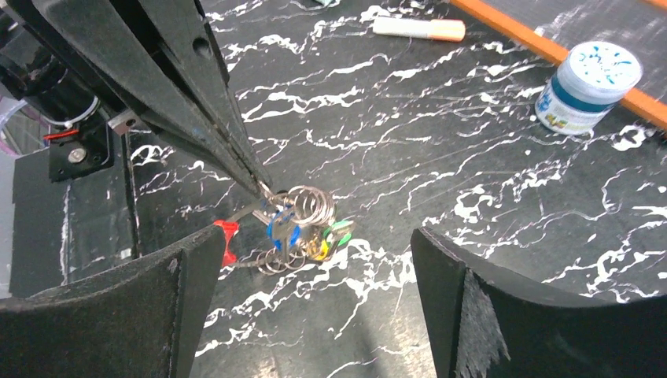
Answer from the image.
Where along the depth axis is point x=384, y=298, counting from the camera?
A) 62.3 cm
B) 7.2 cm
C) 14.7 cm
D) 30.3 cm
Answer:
D
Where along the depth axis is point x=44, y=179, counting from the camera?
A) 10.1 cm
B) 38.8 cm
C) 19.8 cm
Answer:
B
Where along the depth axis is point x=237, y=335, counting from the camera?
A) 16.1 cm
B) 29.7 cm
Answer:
B
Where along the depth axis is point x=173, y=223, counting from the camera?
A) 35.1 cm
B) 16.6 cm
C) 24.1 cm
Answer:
A
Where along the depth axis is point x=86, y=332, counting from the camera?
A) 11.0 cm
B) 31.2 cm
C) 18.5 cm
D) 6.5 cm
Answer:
D
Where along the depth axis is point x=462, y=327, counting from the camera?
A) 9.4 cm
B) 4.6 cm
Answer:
A
